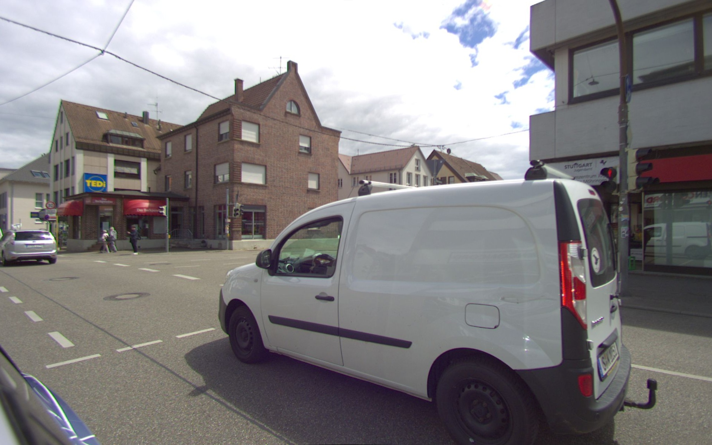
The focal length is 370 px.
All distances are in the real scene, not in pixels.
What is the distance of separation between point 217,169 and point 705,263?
2846 centimetres

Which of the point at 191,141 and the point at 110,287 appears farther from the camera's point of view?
the point at 191,141

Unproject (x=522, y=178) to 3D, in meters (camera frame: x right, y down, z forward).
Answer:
(1.08, -0.26, 2.32)

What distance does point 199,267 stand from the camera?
15003mm

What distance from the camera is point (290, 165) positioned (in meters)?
29.4

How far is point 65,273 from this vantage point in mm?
12458

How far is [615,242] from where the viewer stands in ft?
6.29

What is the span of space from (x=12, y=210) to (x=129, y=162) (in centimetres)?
2257

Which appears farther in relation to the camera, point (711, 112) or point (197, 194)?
point (197, 194)

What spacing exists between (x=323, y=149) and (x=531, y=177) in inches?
1205

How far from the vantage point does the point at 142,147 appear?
4255 centimetres

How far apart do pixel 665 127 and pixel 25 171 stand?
68.3 meters

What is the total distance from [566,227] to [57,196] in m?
56.0

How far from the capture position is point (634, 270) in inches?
72.5

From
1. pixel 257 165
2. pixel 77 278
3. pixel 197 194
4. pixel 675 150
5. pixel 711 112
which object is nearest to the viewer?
pixel 711 112

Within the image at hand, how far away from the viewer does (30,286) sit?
953 centimetres

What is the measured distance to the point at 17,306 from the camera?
7.07 metres

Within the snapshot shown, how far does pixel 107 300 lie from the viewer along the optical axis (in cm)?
777

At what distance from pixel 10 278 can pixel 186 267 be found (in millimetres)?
5189

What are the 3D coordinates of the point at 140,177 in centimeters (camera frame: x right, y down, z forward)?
(-2375, -482, 4186)

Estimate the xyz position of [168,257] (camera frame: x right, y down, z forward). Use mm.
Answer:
(-10291, 1998, 20886)

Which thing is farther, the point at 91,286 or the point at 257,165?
the point at 257,165

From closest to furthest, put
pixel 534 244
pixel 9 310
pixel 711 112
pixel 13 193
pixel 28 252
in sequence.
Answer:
pixel 534 244 < pixel 9 310 < pixel 711 112 < pixel 28 252 < pixel 13 193
